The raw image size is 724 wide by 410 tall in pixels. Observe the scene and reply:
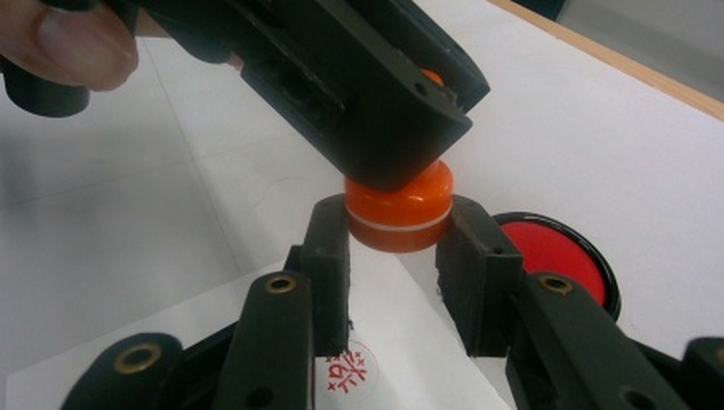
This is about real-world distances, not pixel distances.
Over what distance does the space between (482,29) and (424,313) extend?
0.338m

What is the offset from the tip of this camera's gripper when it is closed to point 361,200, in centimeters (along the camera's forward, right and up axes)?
(-2.6, -0.9, 0.7)

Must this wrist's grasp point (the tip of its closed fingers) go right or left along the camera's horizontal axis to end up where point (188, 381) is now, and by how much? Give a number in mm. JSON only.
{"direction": "left", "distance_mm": 37}

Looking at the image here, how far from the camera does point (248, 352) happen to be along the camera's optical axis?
5.1 cm

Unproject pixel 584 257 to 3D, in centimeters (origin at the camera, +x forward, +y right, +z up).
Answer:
(17.4, 10.6, -2.5)

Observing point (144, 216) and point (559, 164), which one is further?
point (559, 164)

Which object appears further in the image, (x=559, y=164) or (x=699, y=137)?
(x=699, y=137)

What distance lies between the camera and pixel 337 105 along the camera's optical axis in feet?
0.309

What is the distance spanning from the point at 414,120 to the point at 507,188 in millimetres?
156

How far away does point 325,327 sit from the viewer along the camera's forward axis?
7.1cm

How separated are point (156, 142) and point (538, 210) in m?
0.225

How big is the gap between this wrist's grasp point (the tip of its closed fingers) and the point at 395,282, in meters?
0.064

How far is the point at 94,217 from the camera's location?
0.177 metres

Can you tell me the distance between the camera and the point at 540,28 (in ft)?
1.400

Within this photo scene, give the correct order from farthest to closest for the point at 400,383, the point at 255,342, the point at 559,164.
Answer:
the point at 559,164, the point at 400,383, the point at 255,342

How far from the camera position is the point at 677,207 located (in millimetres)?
224

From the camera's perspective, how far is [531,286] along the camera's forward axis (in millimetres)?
68

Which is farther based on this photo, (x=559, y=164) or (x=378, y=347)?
(x=559, y=164)

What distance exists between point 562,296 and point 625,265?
16.0 cm

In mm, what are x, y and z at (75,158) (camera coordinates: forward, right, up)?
(203, -157, 26)

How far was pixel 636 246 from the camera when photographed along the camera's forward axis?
199 millimetres

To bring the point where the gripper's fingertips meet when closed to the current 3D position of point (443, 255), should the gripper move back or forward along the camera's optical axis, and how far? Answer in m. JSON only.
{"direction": "back", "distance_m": 0.017}

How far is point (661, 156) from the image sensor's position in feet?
0.855

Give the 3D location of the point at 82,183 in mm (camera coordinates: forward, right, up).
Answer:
(191, -145, 11)

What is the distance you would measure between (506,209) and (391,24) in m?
0.134

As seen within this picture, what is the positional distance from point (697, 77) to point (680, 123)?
42.38 inches

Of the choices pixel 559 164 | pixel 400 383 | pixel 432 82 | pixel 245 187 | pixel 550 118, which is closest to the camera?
pixel 432 82
